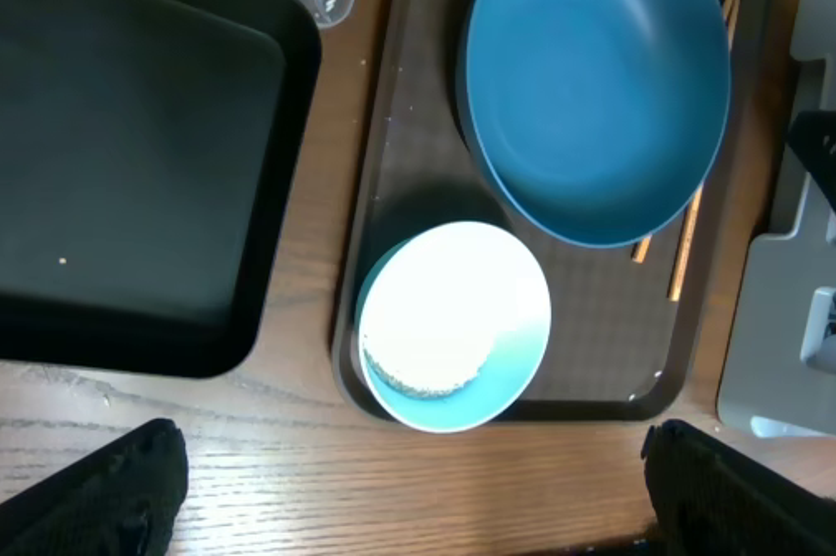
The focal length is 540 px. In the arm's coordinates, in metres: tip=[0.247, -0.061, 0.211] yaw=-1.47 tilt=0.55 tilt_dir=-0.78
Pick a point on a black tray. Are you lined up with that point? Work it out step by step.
Black tray: at (100, 81)
Spot straight below the gripper: (244, 278)
Offset right in the picture: about -0.064 m
Offset up in the picture: about 0.097 m
Picture right, in the arm's axes = (cos(yaw), sin(yaw)) = (cos(-1.47), sin(-1.47)) = (0.101, -0.995)
Picture up, in the arm's axes = (-sin(yaw), cos(yaw)) = (0.995, 0.101)
Move = offset right * picture right + offset up * picture up = -0.064 * (0.101, -0.995) + 0.097 * (0.995, 0.101) = (0.090, 0.073) m
New position = tip + move = (0.247, -0.061) + (0.090, 0.073) = (0.337, 0.012) m
Length of the move = sqrt(0.090^2 + 0.073^2) = 0.116 m
Lined up (within 0.02 m)? 0.116 >= 0.02, so no
